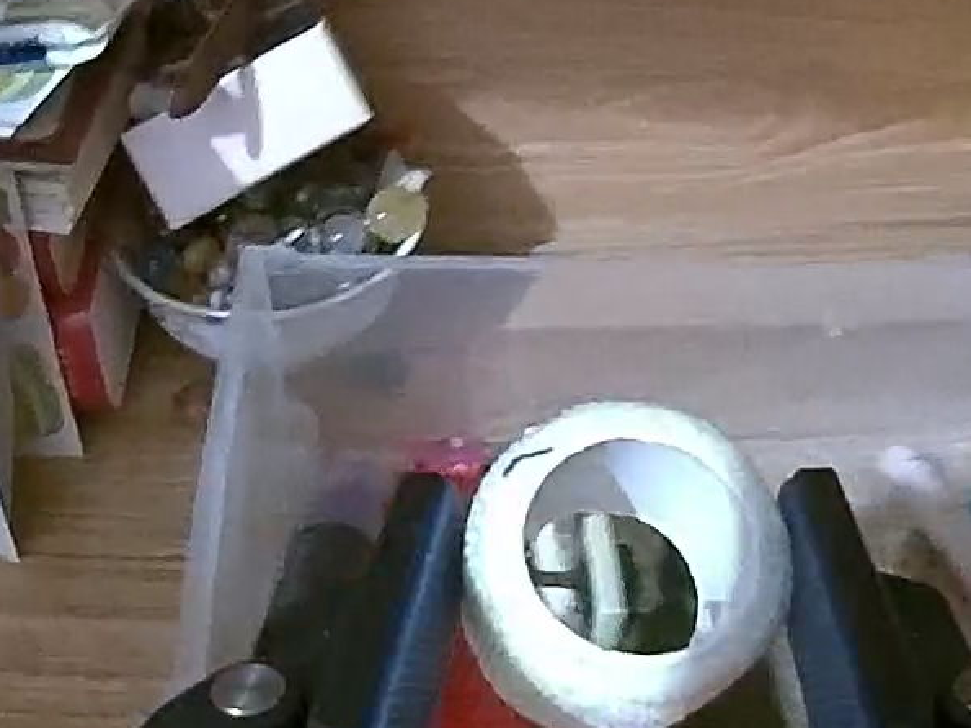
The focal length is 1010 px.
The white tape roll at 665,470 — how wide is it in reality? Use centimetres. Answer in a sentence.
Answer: The real width of the white tape roll at 665,470 is roughly 3.8 cm.
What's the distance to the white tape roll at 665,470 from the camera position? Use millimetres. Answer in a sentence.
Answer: The range from the camera to the white tape roll at 665,470 is 116 mm.
